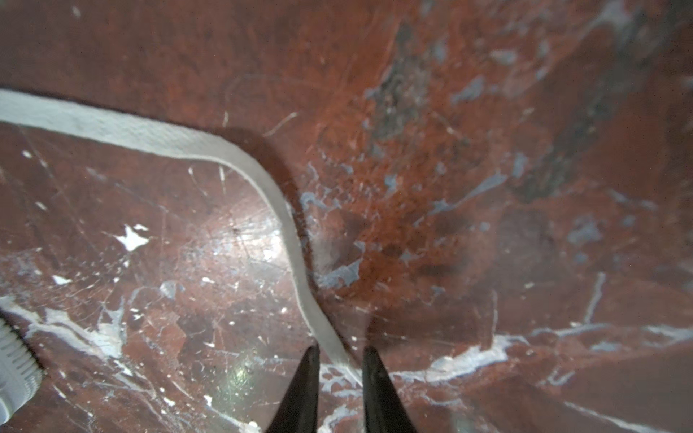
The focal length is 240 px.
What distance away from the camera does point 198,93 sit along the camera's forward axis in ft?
0.207

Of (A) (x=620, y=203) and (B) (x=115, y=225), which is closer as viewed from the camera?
(A) (x=620, y=203)

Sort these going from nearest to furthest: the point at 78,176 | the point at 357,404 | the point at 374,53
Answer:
1. the point at 374,53
2. the point at 78,176
3. the point at 357,404

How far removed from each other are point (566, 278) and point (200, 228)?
117 millimetres

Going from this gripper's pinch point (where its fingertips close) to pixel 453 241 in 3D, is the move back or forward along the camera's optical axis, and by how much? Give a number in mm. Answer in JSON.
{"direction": "back", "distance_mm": 21}

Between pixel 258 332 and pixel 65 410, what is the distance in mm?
190

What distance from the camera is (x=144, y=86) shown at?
64mm

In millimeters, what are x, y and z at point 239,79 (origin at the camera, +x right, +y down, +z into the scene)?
(-24, -32, 60)

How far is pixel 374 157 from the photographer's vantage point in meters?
0.065

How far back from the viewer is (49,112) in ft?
0.229

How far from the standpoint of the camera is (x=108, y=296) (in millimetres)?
106

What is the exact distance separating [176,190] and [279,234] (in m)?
0.035

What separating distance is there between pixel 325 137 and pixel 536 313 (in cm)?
8.7

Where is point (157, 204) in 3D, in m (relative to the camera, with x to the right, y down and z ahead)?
(-0.059, -0.004, 0.081)

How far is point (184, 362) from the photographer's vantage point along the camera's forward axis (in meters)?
0.123

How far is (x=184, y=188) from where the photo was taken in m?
0.077

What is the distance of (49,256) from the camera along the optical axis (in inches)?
3.90

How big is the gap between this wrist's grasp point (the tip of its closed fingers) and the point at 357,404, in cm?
4.4

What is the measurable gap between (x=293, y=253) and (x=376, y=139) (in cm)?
4.3

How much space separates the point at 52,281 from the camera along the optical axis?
0.350 ft

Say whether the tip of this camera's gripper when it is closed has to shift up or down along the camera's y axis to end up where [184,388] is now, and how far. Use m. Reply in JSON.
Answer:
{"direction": "down", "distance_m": 0.037}

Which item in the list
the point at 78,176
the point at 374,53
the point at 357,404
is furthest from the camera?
the point at 357,404

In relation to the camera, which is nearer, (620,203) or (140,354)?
(620,203)

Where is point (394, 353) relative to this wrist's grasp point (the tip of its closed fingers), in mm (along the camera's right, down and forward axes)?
(24, 1, 5)

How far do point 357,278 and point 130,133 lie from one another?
7.9cm

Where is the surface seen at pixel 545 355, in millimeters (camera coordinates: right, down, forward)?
(76, 47, 89)

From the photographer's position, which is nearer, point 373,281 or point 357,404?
point 373,281
